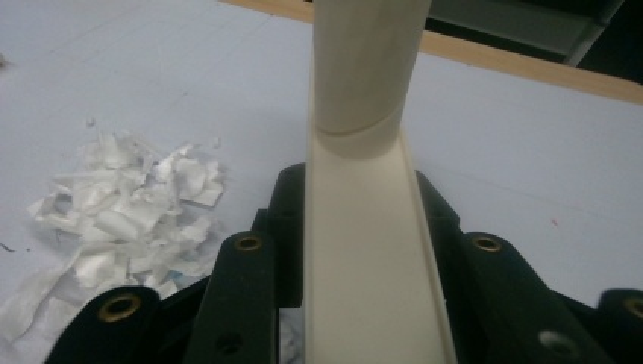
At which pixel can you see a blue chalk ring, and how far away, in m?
I don't see any blue chalk ring in this image.
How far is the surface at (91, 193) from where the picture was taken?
I'd estimate 0.174 metres.
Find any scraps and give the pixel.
(129, 205)
